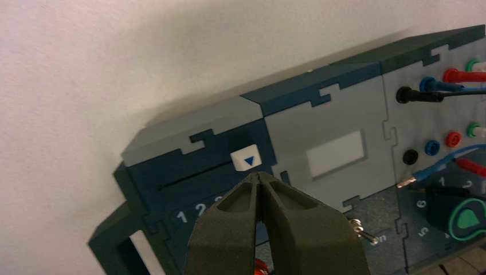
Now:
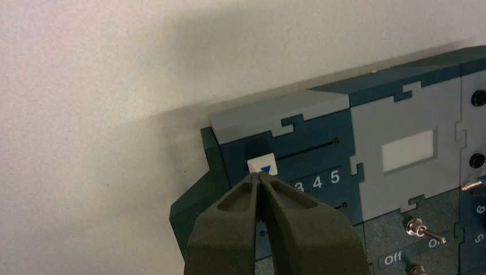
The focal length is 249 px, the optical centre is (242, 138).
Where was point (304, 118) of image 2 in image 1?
[214, 132]
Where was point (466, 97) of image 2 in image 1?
[390, 95]
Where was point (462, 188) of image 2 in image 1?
[398, 186]
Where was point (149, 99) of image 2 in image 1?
[79, 119]
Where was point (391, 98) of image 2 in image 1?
[308, 103]
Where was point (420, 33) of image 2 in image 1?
[360, 26]
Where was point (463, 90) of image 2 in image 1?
[387, 88]
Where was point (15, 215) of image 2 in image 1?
out of view
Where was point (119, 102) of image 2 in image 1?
[48, 124]
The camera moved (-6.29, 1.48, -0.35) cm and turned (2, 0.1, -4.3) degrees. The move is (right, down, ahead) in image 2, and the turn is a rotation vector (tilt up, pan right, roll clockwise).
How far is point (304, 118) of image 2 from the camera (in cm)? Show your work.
In image 1: (214, 132)
Lens distortion: small
With the camera's turn undone = (214, 132) rotated by (-2, -0.1, 4.3) degrees = (214, 139)
Shift in x = 214 - 304 = -90 px
Pixels from centre = 214 - 242 = -28 px
Depth = (focal length × move right - pixels from centre × move ahead) / shift = (249 × (-6.29) - (-28) × (-0.35)) / (-90) = (-1566.21 - 9.8) / (-90) = -1576.01 / (-90) = 17.5 cm
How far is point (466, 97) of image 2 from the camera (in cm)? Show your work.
In image 1: (390, 95)
Lens distortion: small
With the camera's turn undone = (390, 95) rotated by (-2, -0.1, 4.3) degrees = (391, 115)
Shift in x = 391 - 466 = -75 px
Pixels from centre = 391 - 242 = 149 px
Depth = (focal length × move right - pixels from centre × move ahead) / shift = (249 × (-6.29) - 149 × (-0.35)) / (-75) = (-1566.21 - (-52.15)) / (-75) = -1514.06 / (-75) = 20.2 cm
